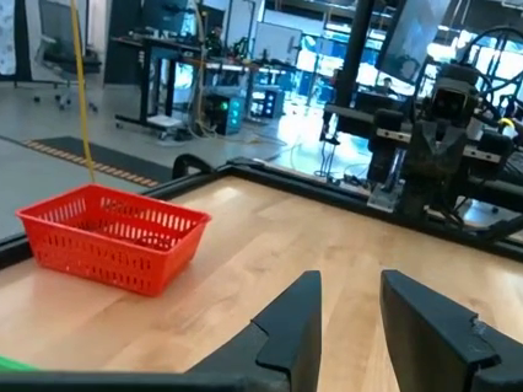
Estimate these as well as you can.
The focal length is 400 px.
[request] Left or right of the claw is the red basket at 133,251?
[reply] left
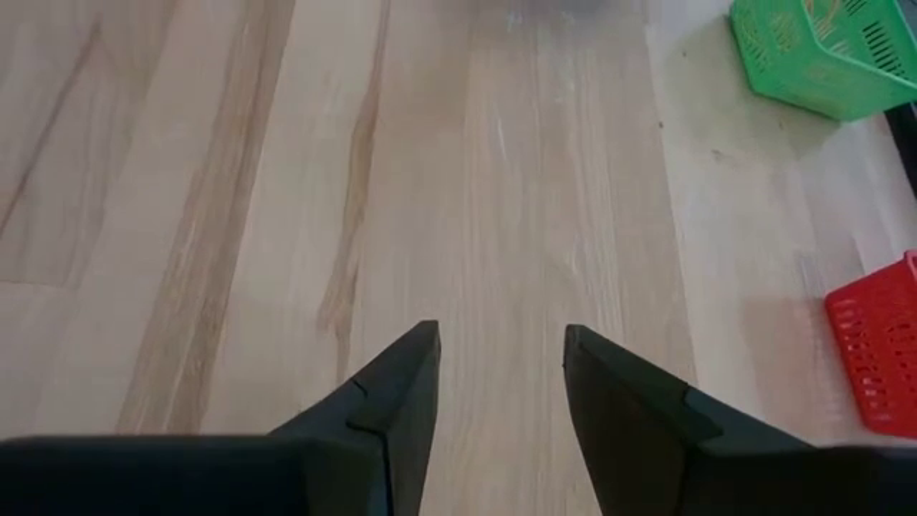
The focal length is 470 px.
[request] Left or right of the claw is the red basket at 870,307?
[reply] right
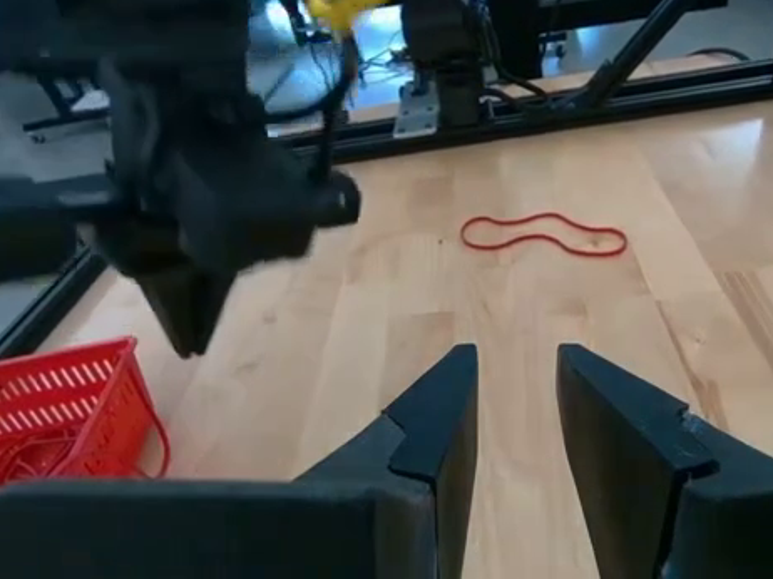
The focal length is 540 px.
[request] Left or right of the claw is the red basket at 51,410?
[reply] left
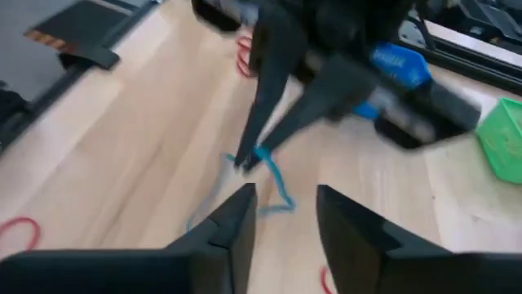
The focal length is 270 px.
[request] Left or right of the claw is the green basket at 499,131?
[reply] right
